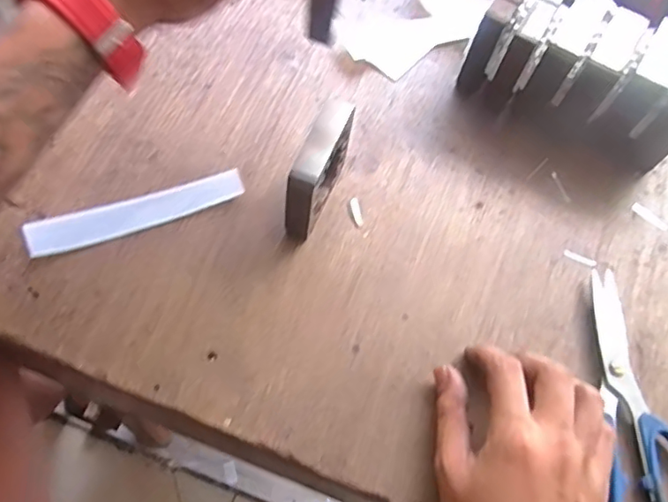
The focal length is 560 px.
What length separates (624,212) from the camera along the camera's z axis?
0.454 meters

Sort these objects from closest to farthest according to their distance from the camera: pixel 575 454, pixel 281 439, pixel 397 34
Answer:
pixel 575 454 → pixel 281 439 → pixel 397 34

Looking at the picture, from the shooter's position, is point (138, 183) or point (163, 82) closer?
point (138, 183)

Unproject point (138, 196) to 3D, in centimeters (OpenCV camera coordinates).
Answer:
(-14.8, -4.1, 42.0)

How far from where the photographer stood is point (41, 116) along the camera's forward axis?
0.287 m

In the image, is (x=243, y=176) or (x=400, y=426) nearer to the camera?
(x=400, y=426)

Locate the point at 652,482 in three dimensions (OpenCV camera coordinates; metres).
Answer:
(0.197, 0.144, 0.350)

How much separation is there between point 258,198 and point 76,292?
14.7 cm

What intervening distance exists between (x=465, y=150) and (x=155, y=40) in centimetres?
28.0

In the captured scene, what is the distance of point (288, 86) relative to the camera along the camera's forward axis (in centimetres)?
48.1

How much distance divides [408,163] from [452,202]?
4.8cm

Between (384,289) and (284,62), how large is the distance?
0.225m

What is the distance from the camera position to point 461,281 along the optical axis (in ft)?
1.359

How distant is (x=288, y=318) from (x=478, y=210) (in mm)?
173

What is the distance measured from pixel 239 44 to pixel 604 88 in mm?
299

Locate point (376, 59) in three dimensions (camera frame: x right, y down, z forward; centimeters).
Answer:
(3.6, -16.7, 49.9)

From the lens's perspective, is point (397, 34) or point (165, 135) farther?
point (397, 34)

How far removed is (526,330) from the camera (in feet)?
1.316

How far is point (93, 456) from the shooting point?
0.790 metres

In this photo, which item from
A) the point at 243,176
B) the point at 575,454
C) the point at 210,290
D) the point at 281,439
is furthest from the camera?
the point at 243,176

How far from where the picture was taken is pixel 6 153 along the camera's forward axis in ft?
0.915

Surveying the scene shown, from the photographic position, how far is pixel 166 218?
414 millimetres

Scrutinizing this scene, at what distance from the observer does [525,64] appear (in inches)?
17.55
